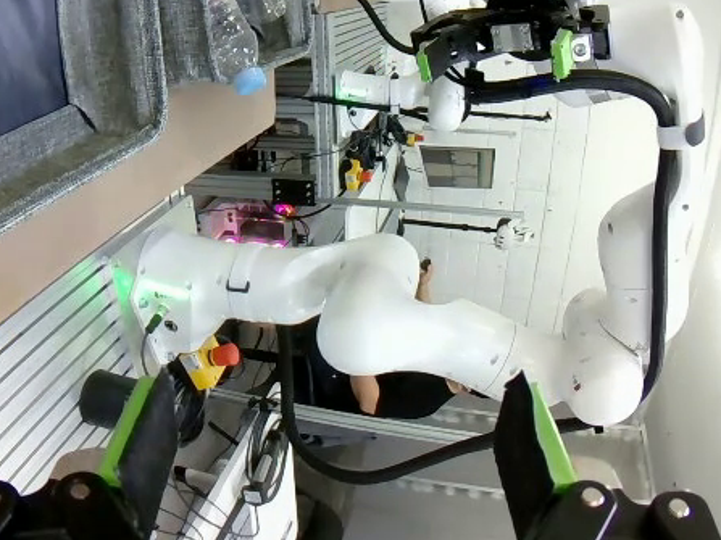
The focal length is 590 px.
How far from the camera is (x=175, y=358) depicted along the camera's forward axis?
3.001 feet

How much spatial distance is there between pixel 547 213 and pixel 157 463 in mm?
3603

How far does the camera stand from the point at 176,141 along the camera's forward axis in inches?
24.74

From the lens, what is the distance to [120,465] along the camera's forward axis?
0.334ft

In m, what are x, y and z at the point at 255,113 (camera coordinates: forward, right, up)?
(0.830, -0.152, 0.230)

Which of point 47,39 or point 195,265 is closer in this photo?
point 47,39

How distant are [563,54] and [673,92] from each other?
0.242m

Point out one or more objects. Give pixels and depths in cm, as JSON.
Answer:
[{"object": "bottle", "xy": [229, 36], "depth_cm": 53.1}]

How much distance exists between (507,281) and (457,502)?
1450 millimetres

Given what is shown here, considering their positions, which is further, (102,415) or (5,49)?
(102,415)

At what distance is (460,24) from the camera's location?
0.399 metres

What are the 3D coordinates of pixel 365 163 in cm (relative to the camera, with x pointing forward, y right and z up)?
(207.5, 2.0, 38.0)

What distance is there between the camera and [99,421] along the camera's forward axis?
0.731 metres

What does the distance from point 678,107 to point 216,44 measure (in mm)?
454

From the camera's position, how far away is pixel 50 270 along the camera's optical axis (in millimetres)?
450

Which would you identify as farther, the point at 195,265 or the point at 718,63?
the point at 718,63

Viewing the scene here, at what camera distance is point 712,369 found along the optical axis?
9.197ft

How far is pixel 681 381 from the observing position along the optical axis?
3188 millimetres
